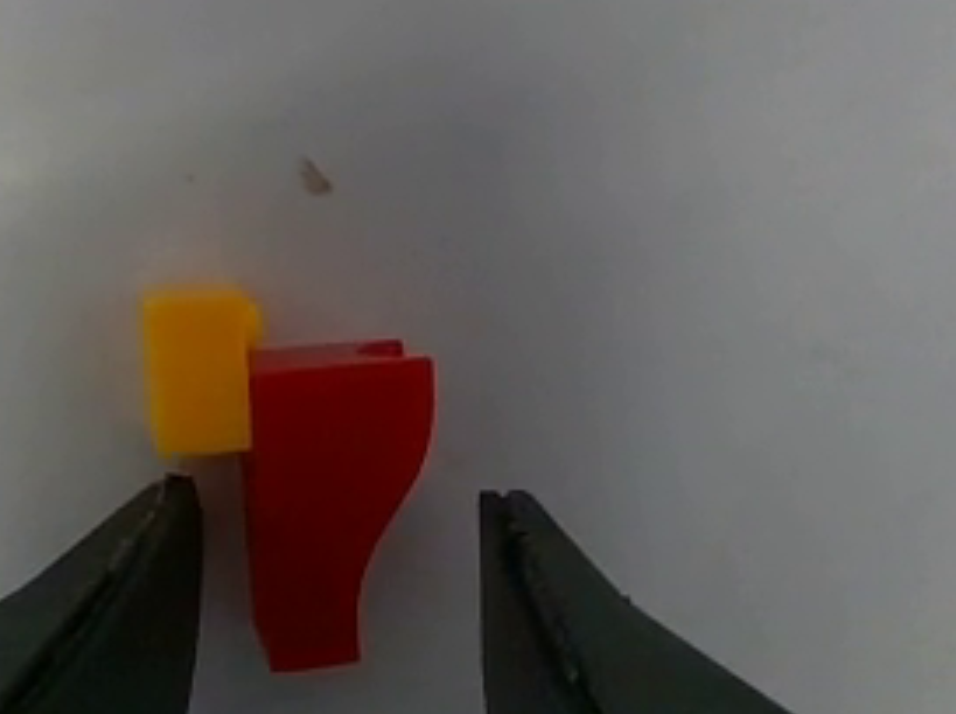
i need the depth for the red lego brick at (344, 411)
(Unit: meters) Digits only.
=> 0.141
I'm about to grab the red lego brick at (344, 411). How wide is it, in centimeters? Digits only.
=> 1.6
